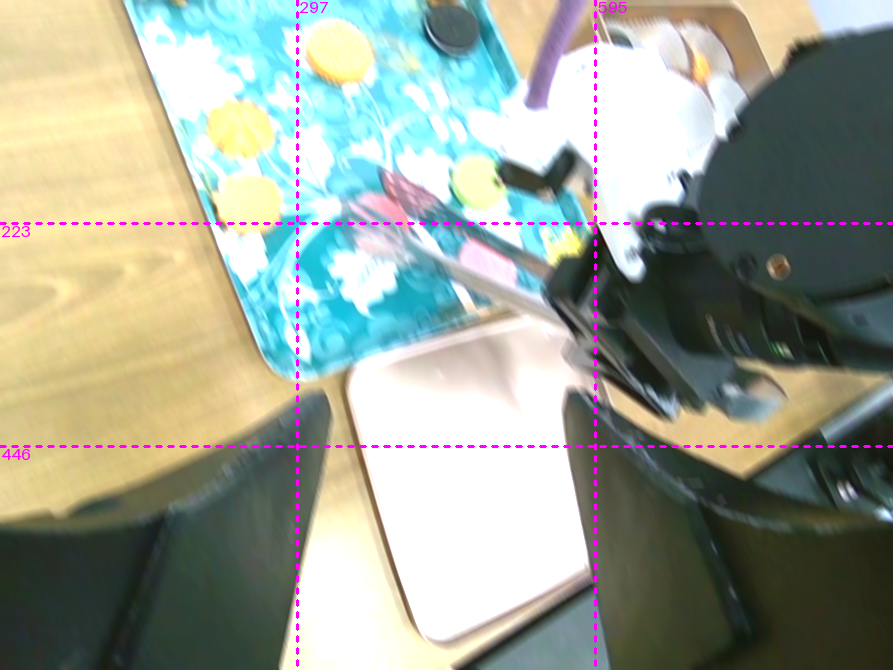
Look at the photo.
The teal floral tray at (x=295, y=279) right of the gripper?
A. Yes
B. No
B. No

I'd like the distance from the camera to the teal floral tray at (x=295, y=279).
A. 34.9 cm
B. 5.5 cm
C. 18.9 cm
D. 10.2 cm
A. 34.9 cm

